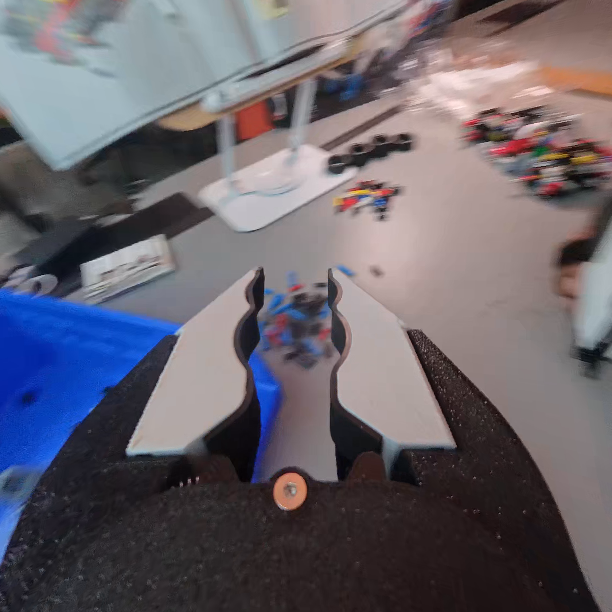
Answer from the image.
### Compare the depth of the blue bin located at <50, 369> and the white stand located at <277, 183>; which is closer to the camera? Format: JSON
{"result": "blue bin"}

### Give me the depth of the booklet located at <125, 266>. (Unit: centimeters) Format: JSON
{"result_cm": 39.4}

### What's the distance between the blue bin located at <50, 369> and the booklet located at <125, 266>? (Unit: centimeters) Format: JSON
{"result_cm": 14.7}

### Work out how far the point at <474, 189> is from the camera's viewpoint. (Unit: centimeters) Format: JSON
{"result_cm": 42.8}

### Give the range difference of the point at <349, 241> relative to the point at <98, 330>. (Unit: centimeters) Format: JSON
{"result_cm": 14.8}

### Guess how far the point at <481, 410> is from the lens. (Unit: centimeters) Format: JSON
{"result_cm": 7.1}

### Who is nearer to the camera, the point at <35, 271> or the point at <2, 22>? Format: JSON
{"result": "point at <2, 22>"}

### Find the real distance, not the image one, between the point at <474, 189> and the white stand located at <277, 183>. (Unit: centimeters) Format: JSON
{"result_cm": 29.9}

